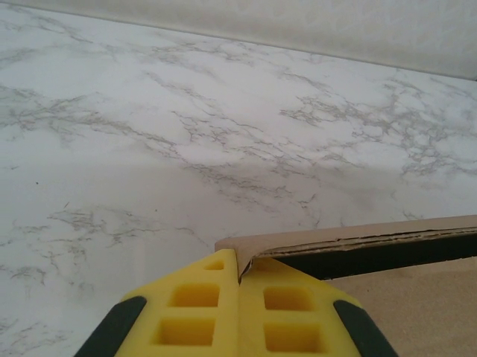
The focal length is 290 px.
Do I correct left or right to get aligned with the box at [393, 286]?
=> right
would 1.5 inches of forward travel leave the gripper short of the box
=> nope
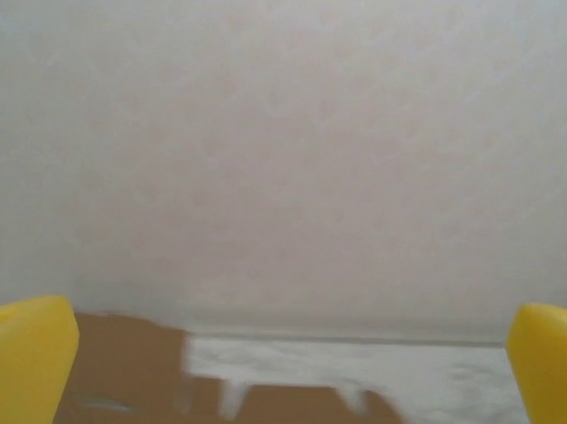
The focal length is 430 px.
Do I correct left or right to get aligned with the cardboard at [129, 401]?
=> left
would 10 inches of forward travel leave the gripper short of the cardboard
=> nope
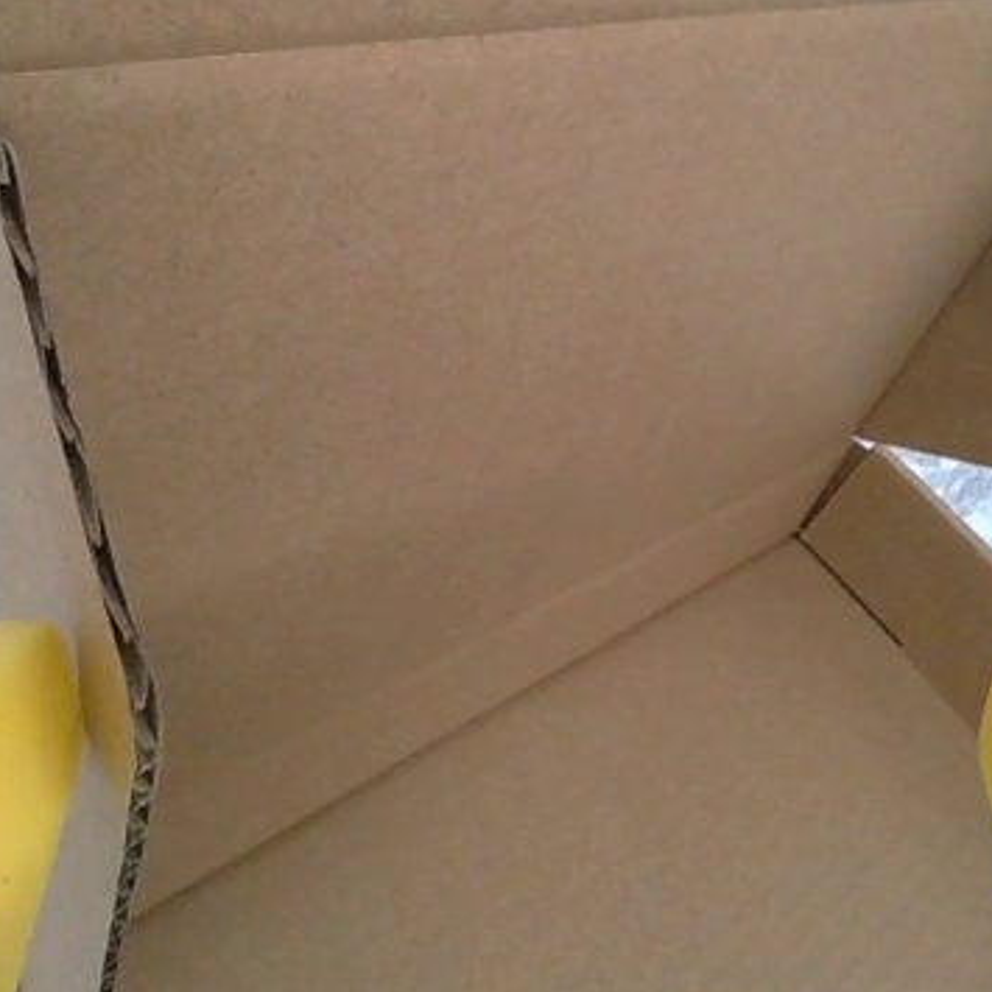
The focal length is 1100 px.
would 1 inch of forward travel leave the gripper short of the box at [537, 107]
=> yep
